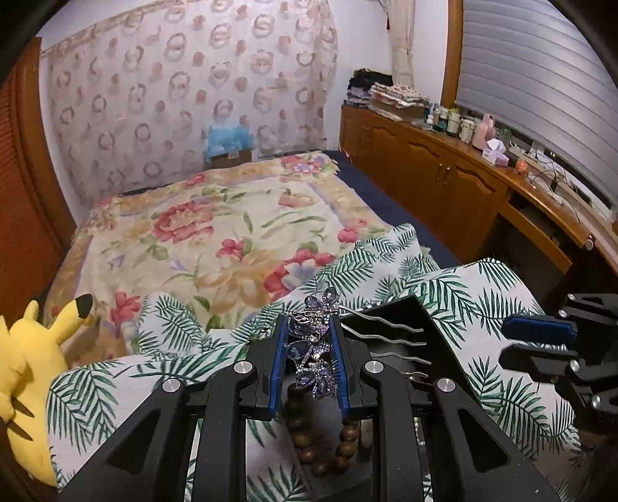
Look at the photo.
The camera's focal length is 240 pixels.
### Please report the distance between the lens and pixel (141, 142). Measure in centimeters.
Approx. 124.5 cm

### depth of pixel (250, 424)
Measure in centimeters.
Approx. 15.4 cm

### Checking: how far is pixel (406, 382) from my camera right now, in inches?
Approx. 2.8 in

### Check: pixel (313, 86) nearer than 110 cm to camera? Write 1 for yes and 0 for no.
0

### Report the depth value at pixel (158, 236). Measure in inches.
Approx. 29.5 in

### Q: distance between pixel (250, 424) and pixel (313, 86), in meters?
Approx. 2.015 m

